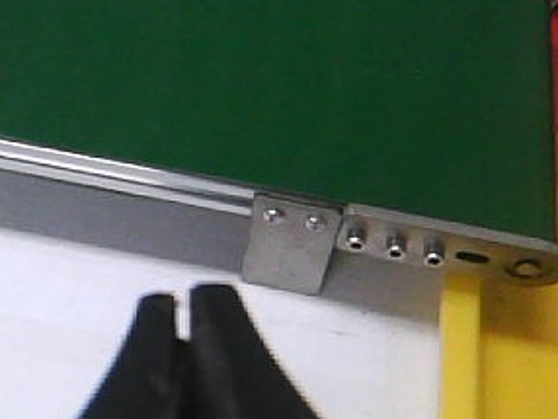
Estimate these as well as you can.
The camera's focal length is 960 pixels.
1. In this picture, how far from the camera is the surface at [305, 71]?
The depth of the surface at [305, 71] is 38.8 cm.
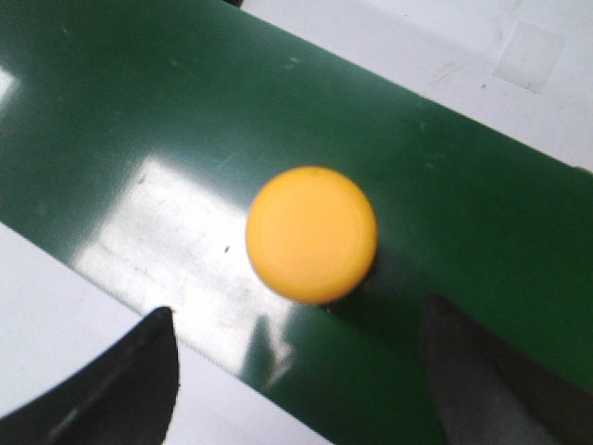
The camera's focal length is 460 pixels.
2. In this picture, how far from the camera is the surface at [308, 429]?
The depth of the surface at [308, 429] is 25.5 cm.
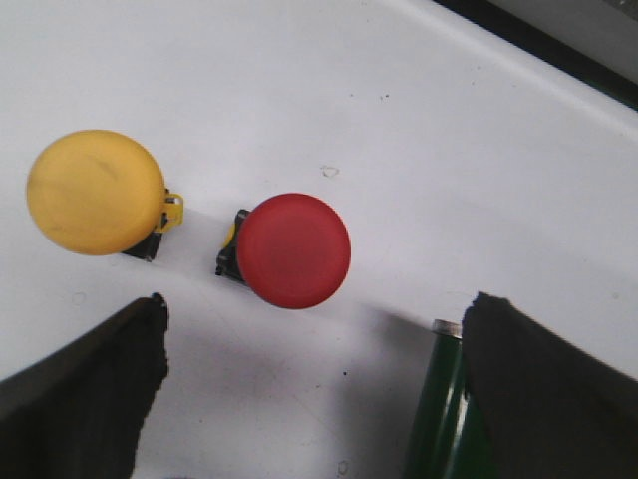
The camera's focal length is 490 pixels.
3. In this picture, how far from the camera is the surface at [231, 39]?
The depth of the surface at [231, 39] is 24.3 cm.
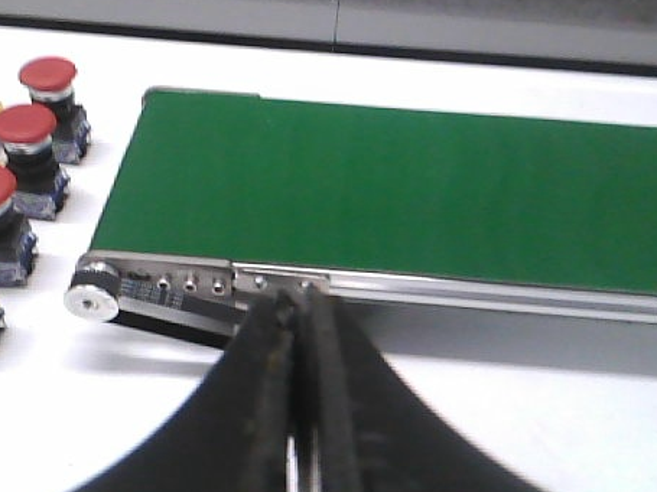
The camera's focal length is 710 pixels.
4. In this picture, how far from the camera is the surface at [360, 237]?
The depth of the surface at [360, 237] is 39.2 cm.
